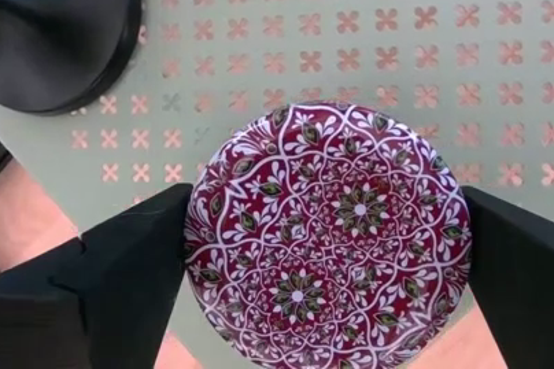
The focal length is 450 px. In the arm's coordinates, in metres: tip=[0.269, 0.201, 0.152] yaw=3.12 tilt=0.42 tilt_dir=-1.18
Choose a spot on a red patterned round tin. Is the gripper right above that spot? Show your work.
Red patterned round tin: pixel (327, 233)
Spot straight below the gripper: (320, 204)
Error right in the image: about 0.002 m
Error up in the image: about -0.003 m
Image right, in the arm's axes = (cos(yaw), sin(yaw)) = (cos(3.12), sin(3.12)) = (-1.000, 0.022)
Image up, in the arm's axes = (-sin(yaw), cos(yaw)) = (-0.022, -1.000)
Move = error right * image right + error up * image up = 0.002 * (-1.000, 0.022) + (-0.003) * (-0.022, -1.000) = (-0.002, 0.003) m
Goal = tip + move = (0.269, 0.201) + (-0.002, 0.003) = (0.267, 0.204) m
Distance to move = sqrt((-0.002)^2 + 0.003^2) = 0.004 m
Lined up (within 0.02 m)? 0.004 < 0.02, so yes
